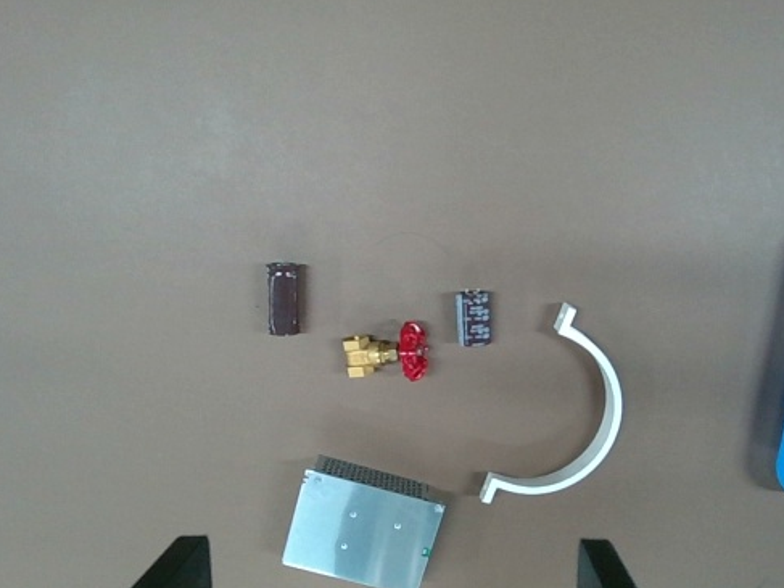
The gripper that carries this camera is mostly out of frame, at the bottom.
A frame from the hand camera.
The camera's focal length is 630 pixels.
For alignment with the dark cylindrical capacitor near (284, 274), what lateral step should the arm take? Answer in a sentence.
The off-center distance of the dark cylindrical capacitor near (284, 274) from the gripper centerline is 4.7 inches left.
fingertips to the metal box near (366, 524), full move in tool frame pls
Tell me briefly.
Shift 2.0 inches left, 5.6 inches down and 15.5 inches forward.
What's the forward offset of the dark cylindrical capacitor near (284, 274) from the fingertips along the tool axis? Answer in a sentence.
Counting only the direction the gripper points, the dark cylindrical capacitor near (284, 274) is ahead of the jaw tips by 15.1 inches.
